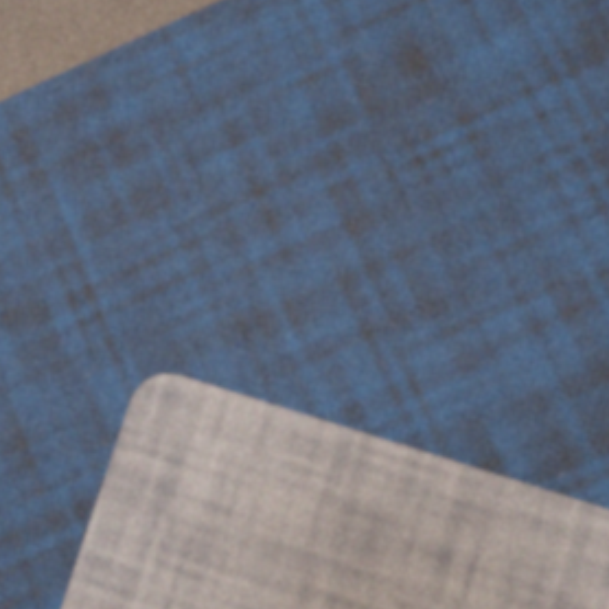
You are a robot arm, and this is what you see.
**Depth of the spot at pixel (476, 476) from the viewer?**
20.7 centimeters

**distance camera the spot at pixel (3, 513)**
21.0 centimeters

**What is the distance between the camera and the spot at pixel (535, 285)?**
21.6 centimeters

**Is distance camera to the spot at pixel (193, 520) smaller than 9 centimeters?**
No

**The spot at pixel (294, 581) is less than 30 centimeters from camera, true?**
Yes

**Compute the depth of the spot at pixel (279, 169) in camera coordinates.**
22.5 centimeters

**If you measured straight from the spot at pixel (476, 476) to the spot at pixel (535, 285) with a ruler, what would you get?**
5.2 centimeters

